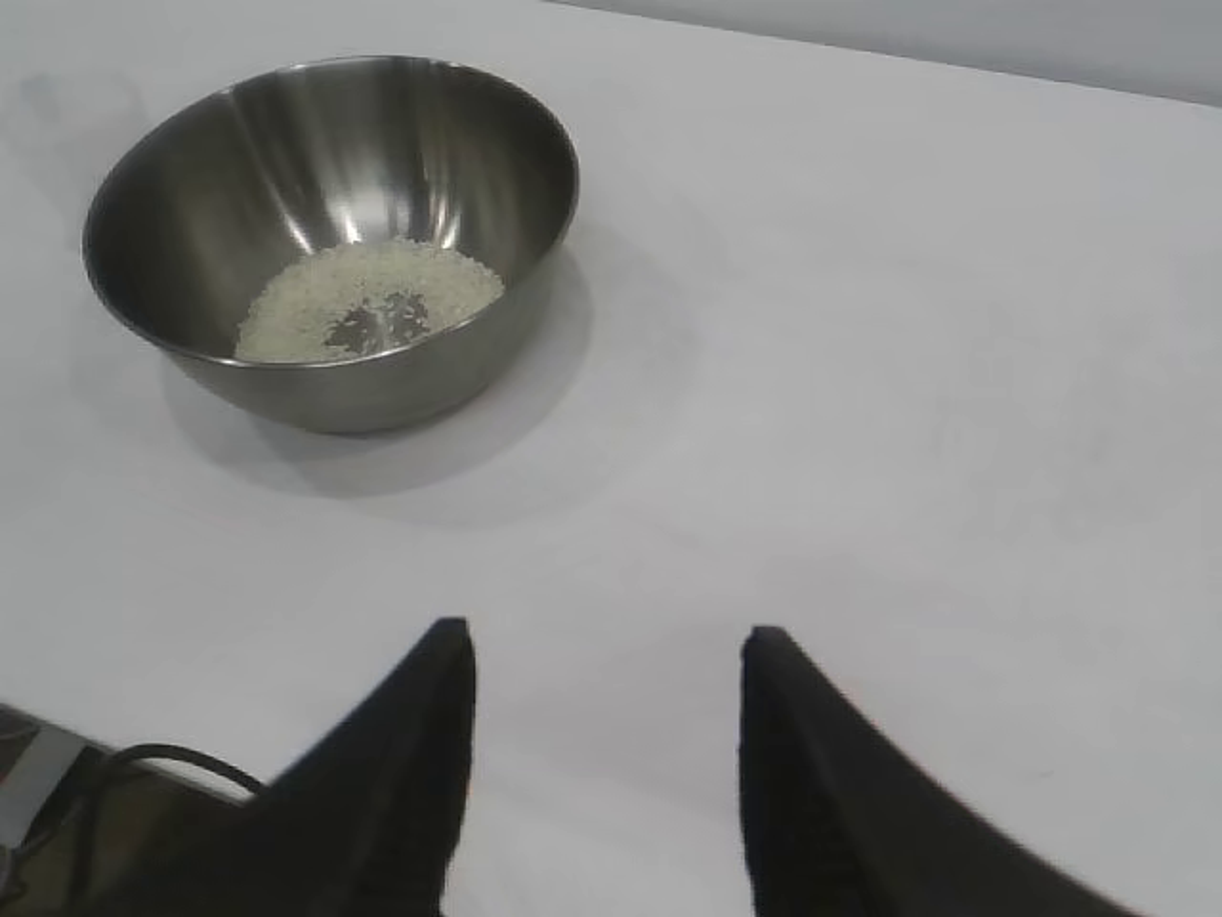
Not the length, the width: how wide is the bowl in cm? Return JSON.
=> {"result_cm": 15}
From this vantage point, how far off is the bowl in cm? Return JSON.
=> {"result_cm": 37}
